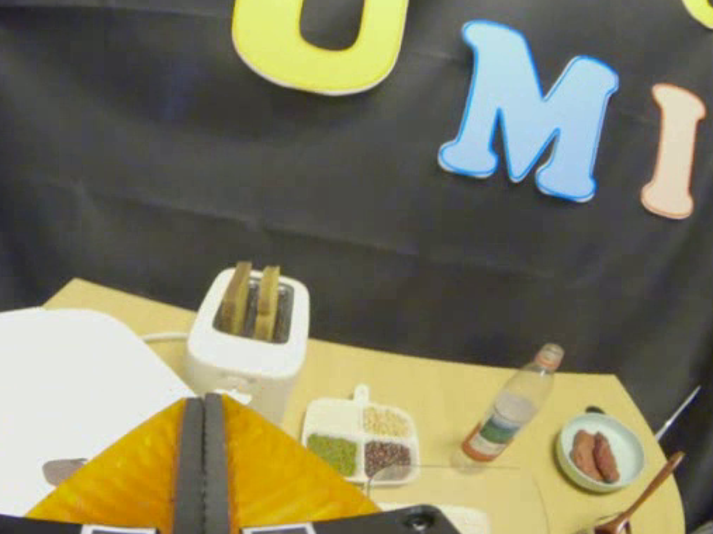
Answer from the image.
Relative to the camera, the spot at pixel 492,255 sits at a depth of 888 millimeters.
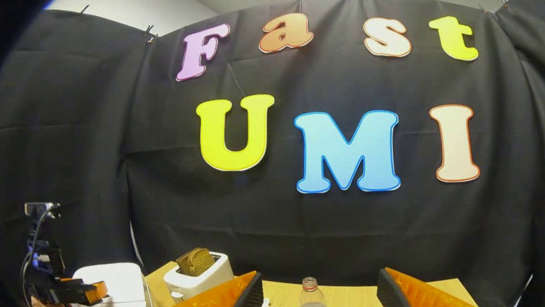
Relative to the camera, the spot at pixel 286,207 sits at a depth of 801 millimeters.
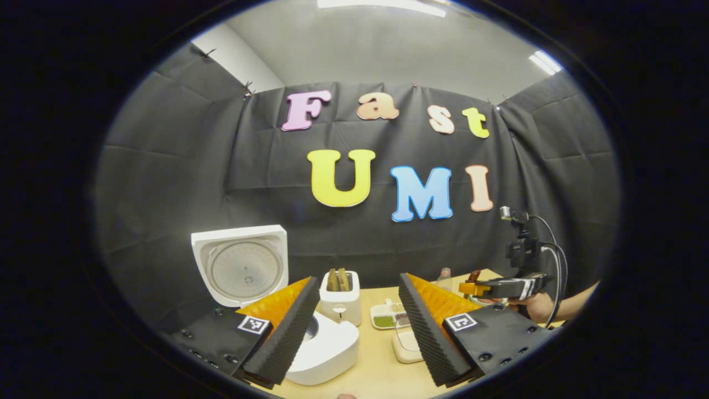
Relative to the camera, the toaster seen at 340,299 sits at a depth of 476 millimeters.
